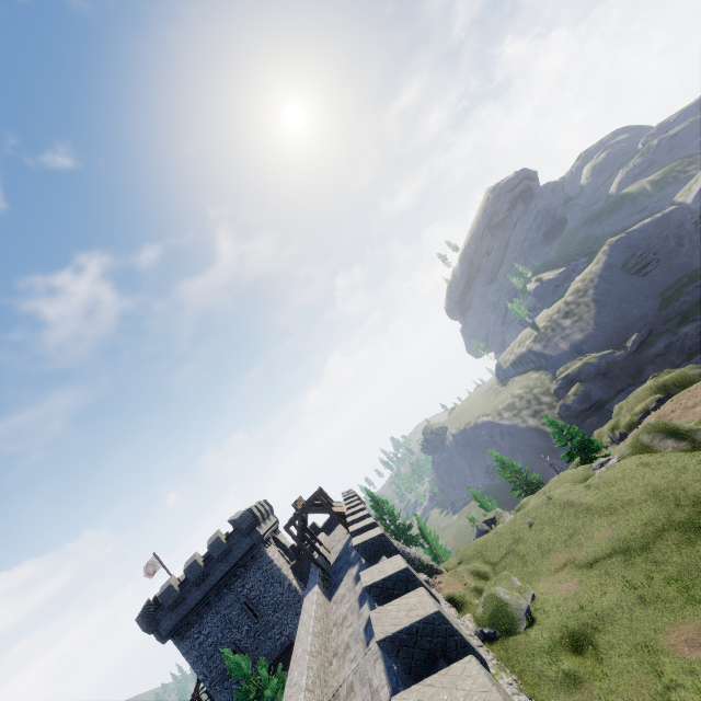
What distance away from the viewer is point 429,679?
5.00 metres

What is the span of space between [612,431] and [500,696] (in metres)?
59.1

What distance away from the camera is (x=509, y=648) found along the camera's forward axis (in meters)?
21.4

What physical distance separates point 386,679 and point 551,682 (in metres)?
15.2

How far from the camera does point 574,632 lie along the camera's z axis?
20.1 m

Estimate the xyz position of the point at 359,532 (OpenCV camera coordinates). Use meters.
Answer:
(0.45, 8.84, 16.98)

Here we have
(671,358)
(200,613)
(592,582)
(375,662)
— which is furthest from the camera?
(671,358)

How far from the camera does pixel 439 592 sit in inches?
1201

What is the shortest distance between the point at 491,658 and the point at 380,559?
13.7 m

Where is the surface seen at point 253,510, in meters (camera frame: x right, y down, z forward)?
(-9.48, 15.69, 34.28)

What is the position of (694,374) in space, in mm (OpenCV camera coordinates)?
(44257, 3026, 45031)

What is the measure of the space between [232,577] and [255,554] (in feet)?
8.45

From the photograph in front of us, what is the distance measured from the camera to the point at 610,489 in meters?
28.2

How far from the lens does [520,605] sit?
22.8 m

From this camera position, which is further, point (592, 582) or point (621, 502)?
point (621, 502)

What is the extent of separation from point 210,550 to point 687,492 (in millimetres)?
35706

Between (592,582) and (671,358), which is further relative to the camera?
(671,358)

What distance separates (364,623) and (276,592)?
22.0 m

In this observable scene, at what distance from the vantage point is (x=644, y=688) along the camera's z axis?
15898 mm

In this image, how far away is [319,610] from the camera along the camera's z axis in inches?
635

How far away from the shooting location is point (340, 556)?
81.7 feet

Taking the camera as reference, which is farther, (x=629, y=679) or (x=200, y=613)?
(x=200, y=613)

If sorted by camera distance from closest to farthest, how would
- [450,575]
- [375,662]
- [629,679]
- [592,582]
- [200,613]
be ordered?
[375,662] → [629,679] → [592,582] → [200,613] → [450,575]
